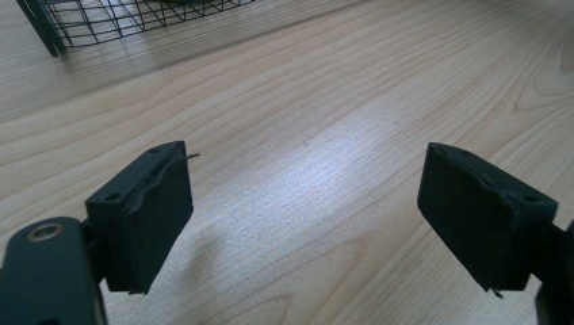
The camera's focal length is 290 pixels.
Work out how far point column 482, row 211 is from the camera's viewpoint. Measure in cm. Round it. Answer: 7 cm, roughly.
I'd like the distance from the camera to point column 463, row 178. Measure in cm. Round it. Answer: The depth is 8 cm.
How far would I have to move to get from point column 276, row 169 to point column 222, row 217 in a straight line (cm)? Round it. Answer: Roughly 3 cm.
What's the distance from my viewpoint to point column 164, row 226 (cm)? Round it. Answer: Close to 8 cm.
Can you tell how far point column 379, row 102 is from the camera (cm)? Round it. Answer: Approximately 17 cm.
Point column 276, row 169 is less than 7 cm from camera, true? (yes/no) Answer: No.
